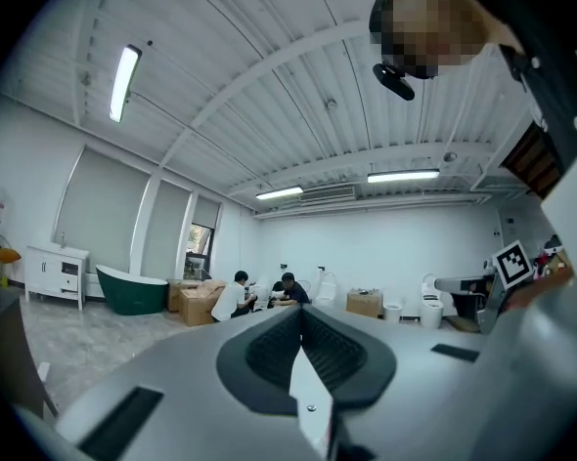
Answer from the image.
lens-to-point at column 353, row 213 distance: 346 centimeters
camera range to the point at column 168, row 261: 272 centimeters
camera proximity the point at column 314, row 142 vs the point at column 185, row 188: The point at column 314, row 142
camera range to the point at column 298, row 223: 422 centimeters
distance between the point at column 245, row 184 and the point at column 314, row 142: 189 centimeters
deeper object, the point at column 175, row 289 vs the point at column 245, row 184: The point at column 245, row 184
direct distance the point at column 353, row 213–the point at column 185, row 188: 410 centimeters
